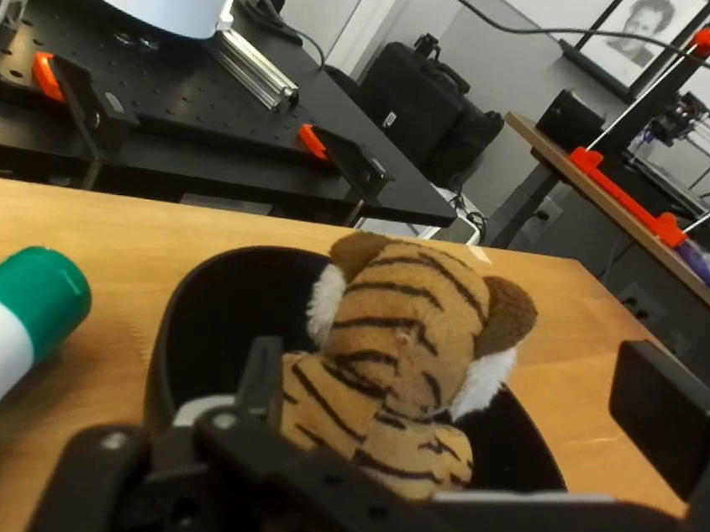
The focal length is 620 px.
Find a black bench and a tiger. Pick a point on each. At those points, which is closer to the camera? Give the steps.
Black bench: pixel (170, 113), depth ≈ 43.2 cm
Tiger: pixel (407, 322), depth ≈ 18.6 cm
Depths: 18.6 < 43.2
Closer to the camera: tiger
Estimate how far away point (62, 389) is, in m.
0.228
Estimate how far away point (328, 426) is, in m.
0.189
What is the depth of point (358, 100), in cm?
228.7
